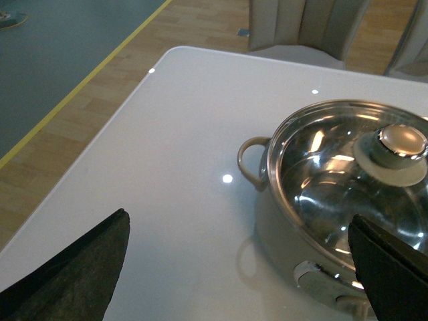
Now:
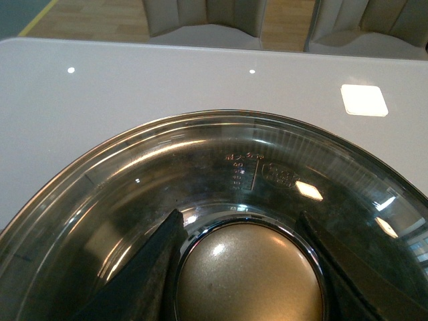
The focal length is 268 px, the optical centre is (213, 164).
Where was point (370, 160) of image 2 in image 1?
out of view
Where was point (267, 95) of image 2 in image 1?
hidden
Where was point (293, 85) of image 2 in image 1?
[383, 99]
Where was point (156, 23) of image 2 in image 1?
[256, 41]
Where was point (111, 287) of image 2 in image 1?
on the gripper
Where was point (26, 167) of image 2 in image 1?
[204, 126]
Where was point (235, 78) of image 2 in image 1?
[339, 90]
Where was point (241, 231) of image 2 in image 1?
[397, 127]
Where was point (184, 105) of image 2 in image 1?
[303, 103]
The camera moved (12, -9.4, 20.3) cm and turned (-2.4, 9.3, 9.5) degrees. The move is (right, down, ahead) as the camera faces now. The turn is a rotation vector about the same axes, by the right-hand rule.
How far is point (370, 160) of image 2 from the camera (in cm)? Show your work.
In image 1: out of view, so can't triangulate
Estimated depth ~ 16.3 cm
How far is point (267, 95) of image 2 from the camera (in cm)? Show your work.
In image 1: hidden, so can't triangulate
Estimated depth ~ 41.7 cm
